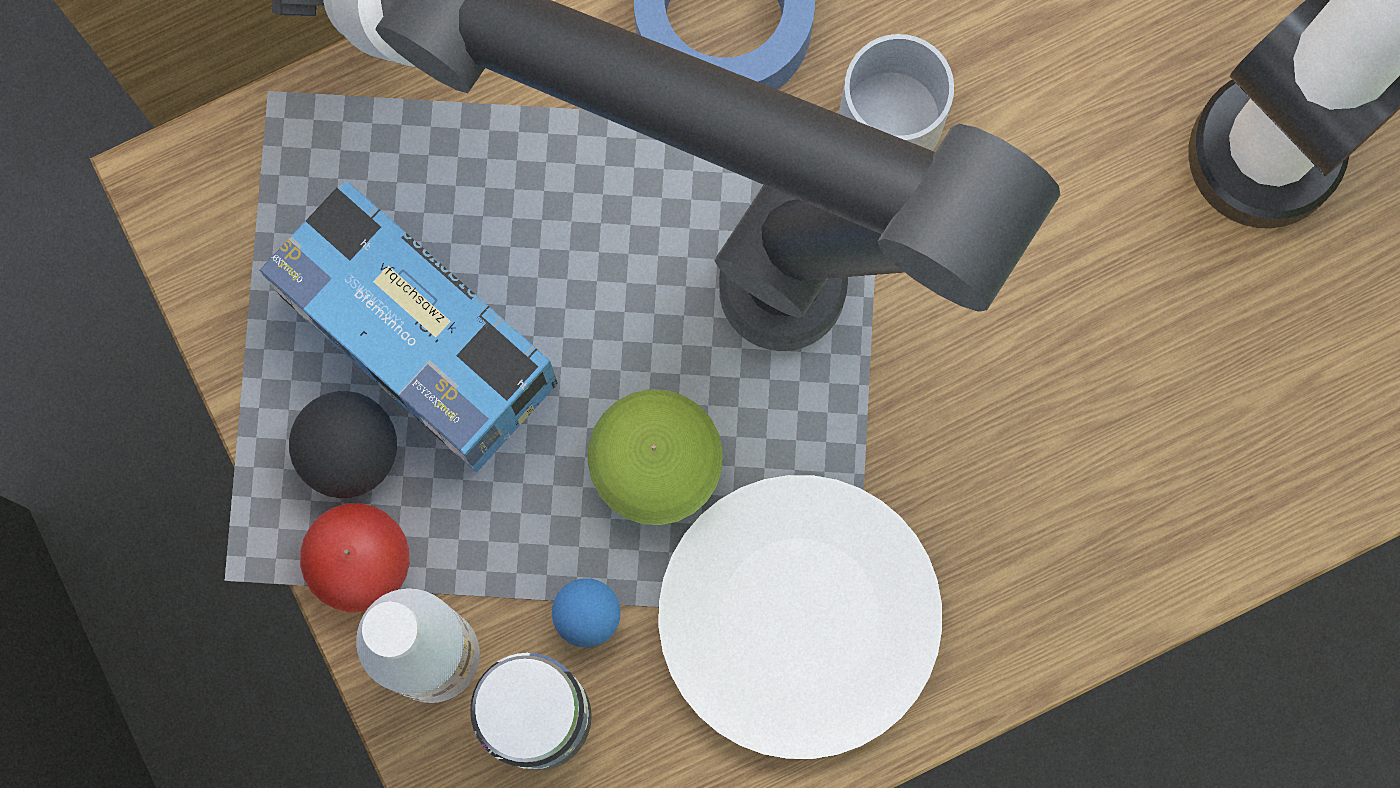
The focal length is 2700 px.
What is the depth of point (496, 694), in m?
1.562
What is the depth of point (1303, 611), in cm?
264.4
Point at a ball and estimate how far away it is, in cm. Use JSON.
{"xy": [342, 444], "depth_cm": 164.8}
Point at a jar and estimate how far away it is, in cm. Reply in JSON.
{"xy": [530, 712], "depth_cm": 156.0}
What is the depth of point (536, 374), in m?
1.631
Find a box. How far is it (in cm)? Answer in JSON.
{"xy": [410, 325], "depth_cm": 163.6}
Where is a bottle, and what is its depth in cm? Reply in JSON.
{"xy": [417, 646], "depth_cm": 149.3}
